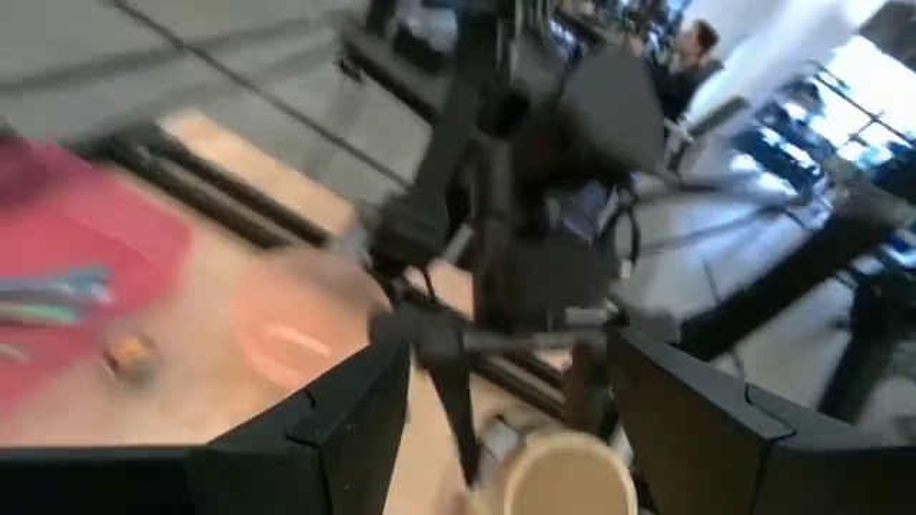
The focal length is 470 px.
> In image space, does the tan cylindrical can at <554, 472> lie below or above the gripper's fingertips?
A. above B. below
B
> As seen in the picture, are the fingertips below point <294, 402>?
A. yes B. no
B
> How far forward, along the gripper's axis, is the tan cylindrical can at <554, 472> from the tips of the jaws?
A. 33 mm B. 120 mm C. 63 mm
C
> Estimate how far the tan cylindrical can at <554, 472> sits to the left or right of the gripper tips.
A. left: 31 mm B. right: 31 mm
B
